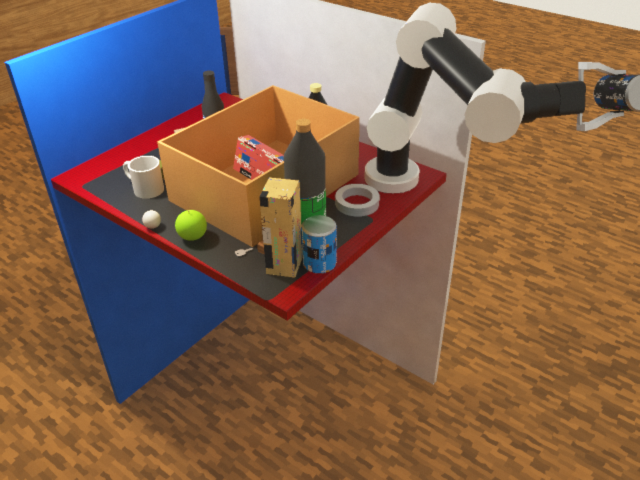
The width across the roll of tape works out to 0.10 metres.
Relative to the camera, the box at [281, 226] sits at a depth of 1.33 metres.
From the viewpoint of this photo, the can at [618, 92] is 1.33 metres away.
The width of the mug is 0.07 metres.
